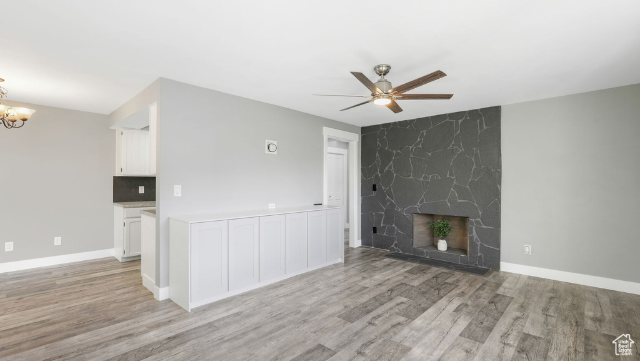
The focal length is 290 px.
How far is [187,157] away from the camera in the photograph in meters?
3.33

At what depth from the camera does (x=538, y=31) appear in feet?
7.23

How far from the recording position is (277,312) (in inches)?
113

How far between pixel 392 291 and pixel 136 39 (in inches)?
141

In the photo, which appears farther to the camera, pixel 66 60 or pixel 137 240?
pixel 137 240

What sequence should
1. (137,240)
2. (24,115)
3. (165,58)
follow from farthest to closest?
1. (137,240)
2. (24,115)
3. (165,58)

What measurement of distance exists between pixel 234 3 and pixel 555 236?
465 cm

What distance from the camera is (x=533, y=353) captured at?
2.20 metres

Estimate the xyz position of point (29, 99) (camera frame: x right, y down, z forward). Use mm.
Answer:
(-4112, -1148, 4062)

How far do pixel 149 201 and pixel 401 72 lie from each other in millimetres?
4670

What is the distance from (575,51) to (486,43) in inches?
35.0

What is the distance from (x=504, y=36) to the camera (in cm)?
228

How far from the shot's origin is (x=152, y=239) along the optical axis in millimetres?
3381

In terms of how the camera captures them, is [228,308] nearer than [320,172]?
Yes

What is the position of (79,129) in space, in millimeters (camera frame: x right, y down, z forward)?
(-3926, -837, 4695)

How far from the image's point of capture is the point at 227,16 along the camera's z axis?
203cm

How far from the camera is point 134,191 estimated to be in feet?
17.3

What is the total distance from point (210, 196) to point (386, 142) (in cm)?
346

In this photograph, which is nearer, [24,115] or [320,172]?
[24,115]

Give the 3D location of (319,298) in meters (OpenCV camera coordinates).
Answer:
(-0.01, 1.31, 3.20)

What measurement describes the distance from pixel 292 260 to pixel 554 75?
3739 millimetres

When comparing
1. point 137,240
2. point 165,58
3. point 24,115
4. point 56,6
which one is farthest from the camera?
point 137,240

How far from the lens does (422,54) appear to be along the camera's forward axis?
8.49 ft
